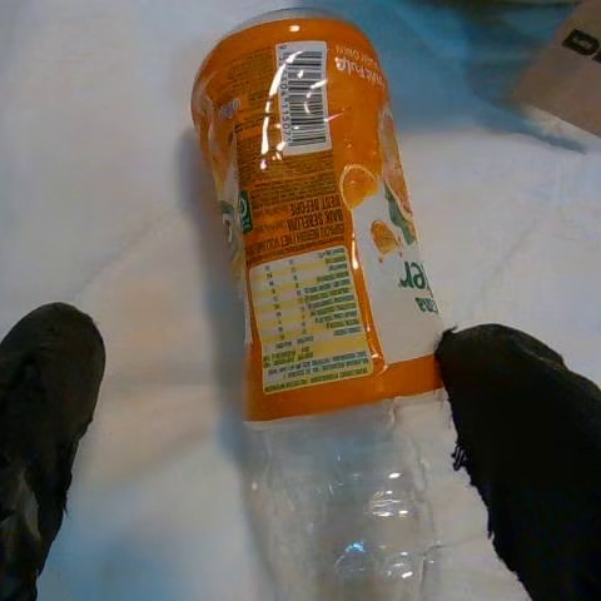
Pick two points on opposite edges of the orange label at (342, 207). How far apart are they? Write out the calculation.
Real span ≈ 4.5 cm
Opposite edges: (228, 228), (407, 196)
Span in pixels = √((407 − 228)² + (228 − 196)²) = 182 px
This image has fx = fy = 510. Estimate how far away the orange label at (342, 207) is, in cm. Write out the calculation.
Distance from the camera = focal length × real span / span in pixels = 510 × 4.5 / 182 = 12.6 cm
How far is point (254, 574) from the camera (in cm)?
12.6
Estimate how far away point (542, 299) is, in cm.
18.4
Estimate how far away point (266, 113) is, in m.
0.12
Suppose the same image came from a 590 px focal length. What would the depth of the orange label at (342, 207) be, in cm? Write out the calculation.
Distance from the camera = focal length × real span / span in pixels = 590 × 4.5 / 182 = 14.6 cm
